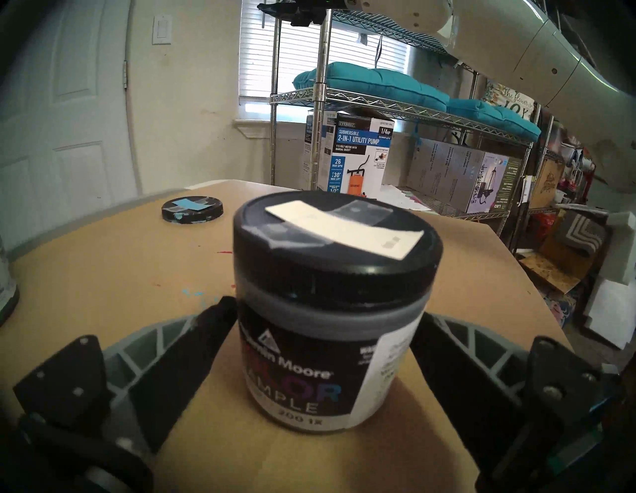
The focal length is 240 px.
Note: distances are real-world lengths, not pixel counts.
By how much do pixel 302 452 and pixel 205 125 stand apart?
3.466 ft

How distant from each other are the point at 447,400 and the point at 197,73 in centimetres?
109.9

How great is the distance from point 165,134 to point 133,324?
0.970 metres

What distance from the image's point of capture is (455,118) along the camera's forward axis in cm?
75.1

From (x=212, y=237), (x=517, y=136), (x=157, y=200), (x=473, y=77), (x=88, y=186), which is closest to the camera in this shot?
(x=212, y=237)

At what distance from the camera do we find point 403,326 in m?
0.068

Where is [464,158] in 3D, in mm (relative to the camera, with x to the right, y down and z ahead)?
(667, -391, 1027)

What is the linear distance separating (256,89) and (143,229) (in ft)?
3.239

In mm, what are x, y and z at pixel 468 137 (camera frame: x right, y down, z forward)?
(965, -682, 1413)

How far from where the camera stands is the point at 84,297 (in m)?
0.136

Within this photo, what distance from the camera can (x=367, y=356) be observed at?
68 mm

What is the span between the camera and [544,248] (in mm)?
1458

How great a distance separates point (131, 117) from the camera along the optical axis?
0.766 meters

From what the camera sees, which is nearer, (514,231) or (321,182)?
(321,182)

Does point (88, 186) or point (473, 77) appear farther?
point (473, 77)

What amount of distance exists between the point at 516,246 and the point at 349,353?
5.972 ft

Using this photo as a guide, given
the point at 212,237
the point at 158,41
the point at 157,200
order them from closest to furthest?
the point at 212,237 < the point at 157,200 < the point at 158,41

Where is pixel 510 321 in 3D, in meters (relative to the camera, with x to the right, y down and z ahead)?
(0.143, 0.057, 0.159)

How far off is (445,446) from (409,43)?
1452 mm

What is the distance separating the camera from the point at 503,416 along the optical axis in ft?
0.158

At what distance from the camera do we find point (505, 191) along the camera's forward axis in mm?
1127

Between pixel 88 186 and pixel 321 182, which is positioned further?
pixel 88 186

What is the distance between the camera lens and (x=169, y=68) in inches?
29.04
